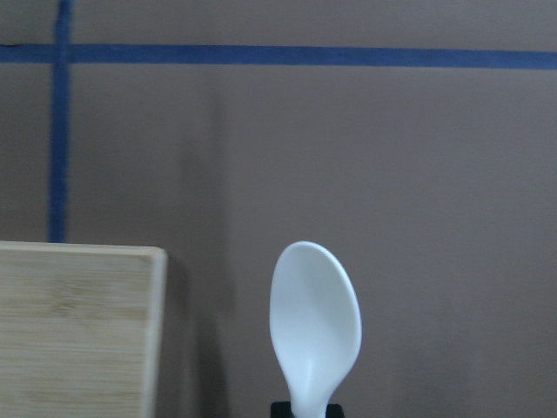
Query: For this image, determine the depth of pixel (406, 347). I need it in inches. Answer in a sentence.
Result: Its depth is about 9.0 in.
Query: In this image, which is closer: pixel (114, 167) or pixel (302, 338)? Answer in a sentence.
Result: Pixel (302, 338) is the nearer one.
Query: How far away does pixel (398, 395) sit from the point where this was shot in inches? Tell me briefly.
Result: Maybe 9.0 in.
